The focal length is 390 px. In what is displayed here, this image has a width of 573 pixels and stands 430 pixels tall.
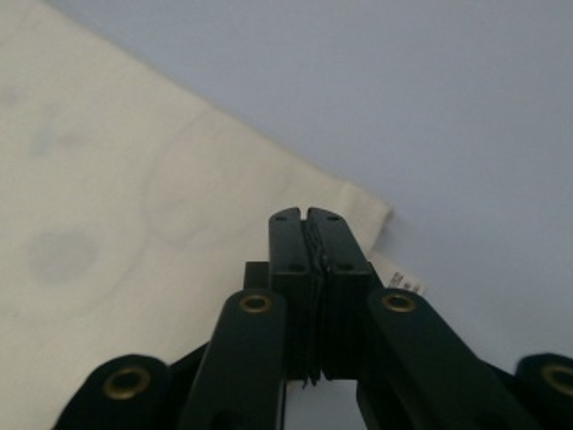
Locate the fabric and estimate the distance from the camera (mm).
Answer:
[70, 206], 145 mm

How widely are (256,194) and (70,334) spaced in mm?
80

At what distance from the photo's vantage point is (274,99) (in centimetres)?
17.1

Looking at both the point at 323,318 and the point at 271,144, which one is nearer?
the point at 323,318

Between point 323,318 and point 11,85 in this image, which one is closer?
point 323,318

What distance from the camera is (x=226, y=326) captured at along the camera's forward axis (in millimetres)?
65

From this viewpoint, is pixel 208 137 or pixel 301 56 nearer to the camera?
pixel 208 137

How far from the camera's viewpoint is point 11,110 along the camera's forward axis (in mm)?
166

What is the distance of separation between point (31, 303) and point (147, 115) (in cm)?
8.7

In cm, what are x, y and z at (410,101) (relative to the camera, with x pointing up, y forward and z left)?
(5.0, 17.3, -5.4)

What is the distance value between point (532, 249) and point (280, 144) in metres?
0.10

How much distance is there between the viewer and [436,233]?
144mm

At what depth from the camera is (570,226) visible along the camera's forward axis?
147mm

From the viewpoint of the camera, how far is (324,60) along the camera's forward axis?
0.600 ft

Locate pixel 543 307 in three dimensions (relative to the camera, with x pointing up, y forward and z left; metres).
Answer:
(-0.031, 0.133, -0.085)

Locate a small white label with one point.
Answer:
(403, 283)

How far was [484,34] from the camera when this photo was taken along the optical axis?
0.636 feet

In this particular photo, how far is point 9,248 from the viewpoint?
13.7cm

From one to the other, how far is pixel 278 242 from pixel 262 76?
0.11m
